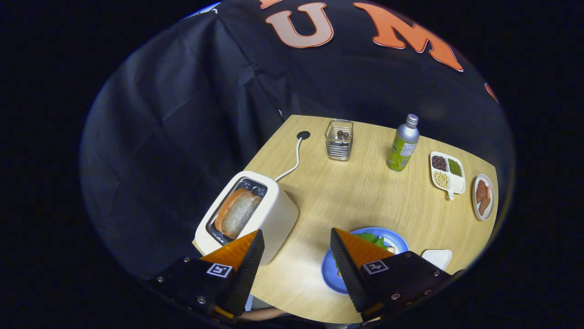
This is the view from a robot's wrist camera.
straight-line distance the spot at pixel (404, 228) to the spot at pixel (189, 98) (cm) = 103.9
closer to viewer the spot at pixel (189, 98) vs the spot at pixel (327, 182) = spot at pixel (327, 182)
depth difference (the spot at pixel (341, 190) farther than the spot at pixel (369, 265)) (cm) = 34.0
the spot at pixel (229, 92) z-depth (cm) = 70.0
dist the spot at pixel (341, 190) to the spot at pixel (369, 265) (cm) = 35.0
